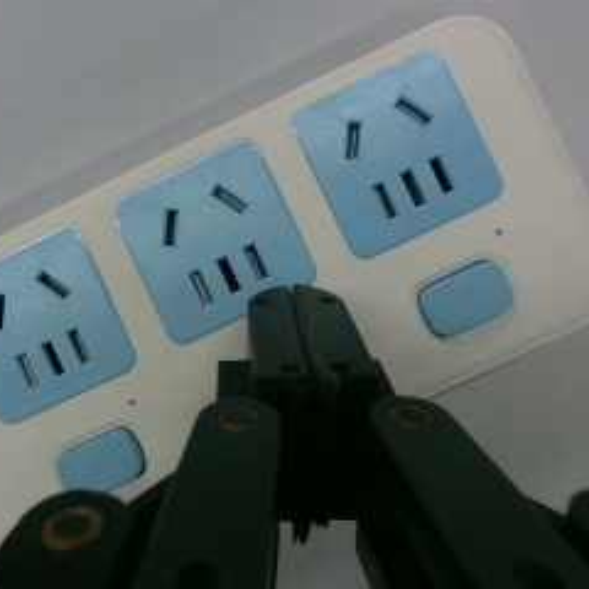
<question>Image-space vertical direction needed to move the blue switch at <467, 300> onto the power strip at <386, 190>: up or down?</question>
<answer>up</answer>
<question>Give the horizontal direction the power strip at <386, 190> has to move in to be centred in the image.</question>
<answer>left</answer>
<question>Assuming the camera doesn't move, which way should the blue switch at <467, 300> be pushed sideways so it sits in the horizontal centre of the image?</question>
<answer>left</answer>
